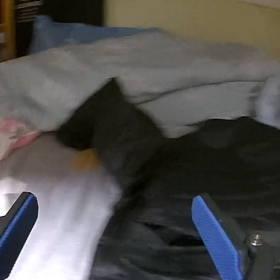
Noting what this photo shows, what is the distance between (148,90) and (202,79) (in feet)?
0.571

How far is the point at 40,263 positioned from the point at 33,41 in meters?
1.030

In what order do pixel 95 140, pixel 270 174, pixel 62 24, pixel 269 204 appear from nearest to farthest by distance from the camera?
pixel 269 204
pixel 270 174
pixel 95 140
pixel 62 24

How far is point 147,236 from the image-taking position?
0.836 feet

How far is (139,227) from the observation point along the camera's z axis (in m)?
0.269

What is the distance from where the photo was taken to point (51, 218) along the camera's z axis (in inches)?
11.63

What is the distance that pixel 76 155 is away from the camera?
50.5 centimetres

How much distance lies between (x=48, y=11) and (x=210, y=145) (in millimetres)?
968

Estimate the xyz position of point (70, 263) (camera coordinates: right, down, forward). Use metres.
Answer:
(-0.082, 0.154, 0.224)

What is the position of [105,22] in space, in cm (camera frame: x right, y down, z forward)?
(-15.7, -58.2, 93.7)

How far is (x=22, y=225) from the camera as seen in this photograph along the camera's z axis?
80mm

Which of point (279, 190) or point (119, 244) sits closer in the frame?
point (119, 244)

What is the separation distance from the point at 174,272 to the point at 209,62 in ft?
1.993

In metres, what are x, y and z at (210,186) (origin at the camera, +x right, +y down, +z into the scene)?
(0.120, 0.078, 0.343)

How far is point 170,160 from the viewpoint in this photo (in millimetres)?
428

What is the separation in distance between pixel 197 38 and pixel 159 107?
0.573 m

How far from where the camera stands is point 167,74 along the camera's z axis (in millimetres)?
592

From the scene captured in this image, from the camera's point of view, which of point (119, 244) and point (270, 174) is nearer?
point (119, 244)

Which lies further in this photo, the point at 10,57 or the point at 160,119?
the point at 10,57

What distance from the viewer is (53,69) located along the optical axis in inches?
24.15

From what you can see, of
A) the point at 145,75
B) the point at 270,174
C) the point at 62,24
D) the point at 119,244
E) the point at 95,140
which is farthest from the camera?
the point at 62,24

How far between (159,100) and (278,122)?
0.446 meters

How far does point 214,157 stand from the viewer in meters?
0.417
